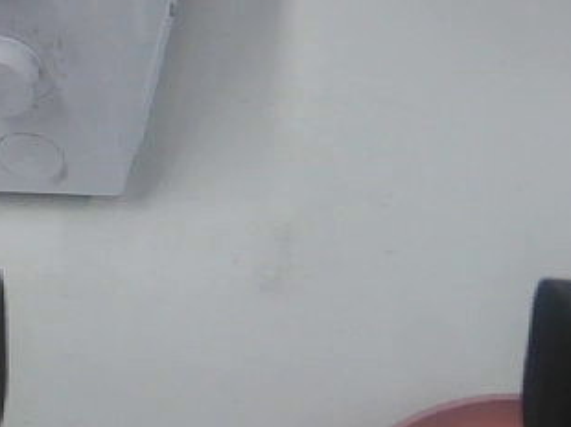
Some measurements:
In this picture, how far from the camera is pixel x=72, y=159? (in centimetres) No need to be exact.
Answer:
Roughly 48 centimetres.
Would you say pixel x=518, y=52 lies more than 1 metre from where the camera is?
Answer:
No.
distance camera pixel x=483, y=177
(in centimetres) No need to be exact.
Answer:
Roughly 53 centimetres.
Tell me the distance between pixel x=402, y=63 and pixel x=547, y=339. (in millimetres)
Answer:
Roughly 490 millimetres.
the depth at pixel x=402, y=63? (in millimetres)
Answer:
Roughly 594 millimetres.
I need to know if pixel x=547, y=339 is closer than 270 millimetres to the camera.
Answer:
Yes.
